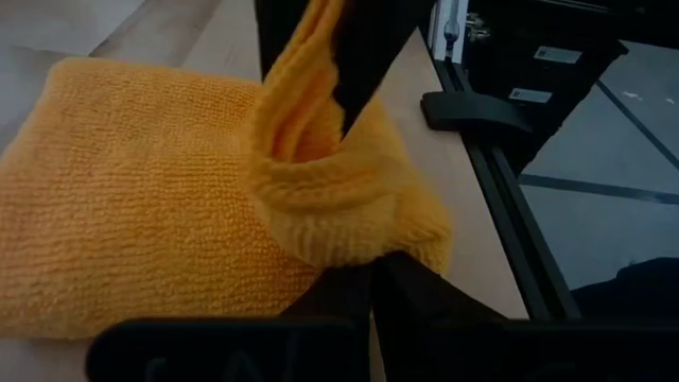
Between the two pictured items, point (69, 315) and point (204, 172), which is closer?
point (69, 315)

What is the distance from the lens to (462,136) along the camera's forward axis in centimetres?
18.1

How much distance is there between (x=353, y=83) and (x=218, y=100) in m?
0.059

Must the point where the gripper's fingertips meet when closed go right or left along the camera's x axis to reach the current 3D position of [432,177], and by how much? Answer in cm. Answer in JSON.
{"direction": "right", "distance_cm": 3.1}

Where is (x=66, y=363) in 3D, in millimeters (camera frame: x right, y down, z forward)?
(-69, 43, 86)

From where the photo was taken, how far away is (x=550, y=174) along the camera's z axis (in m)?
1.475

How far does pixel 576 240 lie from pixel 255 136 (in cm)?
147.4

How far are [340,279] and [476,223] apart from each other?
89mm

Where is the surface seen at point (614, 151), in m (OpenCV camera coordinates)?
(1.362, -0.213, 1.696)

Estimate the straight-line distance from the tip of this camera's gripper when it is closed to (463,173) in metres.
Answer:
0.076

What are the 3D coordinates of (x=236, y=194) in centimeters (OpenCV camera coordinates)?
(-3.0, 0.0, 9.7)

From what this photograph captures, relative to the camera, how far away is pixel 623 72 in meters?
2.400

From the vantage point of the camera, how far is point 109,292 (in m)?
0.080

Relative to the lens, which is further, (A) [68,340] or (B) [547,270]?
(B) [547,270]

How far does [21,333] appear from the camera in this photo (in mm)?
80

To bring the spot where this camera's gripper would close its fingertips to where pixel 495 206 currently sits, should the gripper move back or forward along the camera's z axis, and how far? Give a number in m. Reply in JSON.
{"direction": "forward", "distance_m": 0.041}

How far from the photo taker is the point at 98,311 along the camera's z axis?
80 mm

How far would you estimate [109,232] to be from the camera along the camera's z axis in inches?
3.33

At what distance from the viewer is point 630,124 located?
1.902 m

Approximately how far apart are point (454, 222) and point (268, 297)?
0.084 meters

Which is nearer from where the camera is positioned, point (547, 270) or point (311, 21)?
point (311, 21)

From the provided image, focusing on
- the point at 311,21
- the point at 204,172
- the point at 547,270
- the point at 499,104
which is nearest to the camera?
the point at 311,21

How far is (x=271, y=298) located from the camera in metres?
0.087

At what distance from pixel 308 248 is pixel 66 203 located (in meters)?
0.064

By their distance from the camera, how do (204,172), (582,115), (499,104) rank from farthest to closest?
(582,115) > (499,104) > (204,172)

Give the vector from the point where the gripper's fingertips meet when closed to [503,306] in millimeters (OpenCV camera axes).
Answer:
(46, 20, 9)

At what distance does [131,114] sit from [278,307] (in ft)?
0.250
